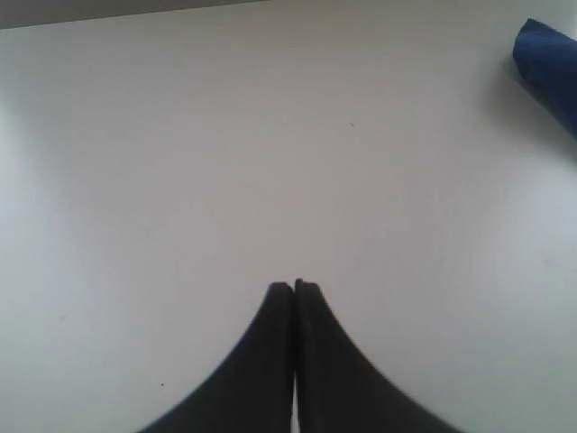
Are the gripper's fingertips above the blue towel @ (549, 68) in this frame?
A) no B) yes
A
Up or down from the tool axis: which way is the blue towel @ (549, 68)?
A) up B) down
A
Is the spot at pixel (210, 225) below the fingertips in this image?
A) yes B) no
B
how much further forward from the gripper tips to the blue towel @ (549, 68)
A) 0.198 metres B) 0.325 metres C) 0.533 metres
B
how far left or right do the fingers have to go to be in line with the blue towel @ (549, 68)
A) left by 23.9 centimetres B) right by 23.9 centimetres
B
